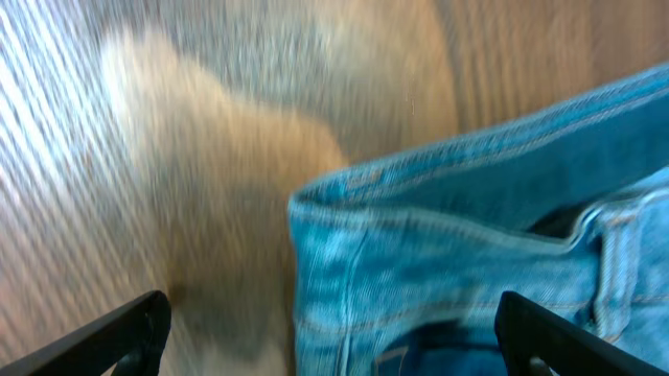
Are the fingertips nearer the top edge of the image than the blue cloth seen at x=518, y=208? no
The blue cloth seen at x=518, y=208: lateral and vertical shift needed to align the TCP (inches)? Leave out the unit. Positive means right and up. +2.5, +0.6
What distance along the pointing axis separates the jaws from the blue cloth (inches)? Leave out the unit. 1.2
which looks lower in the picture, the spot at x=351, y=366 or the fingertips the spot at x=351, y=366
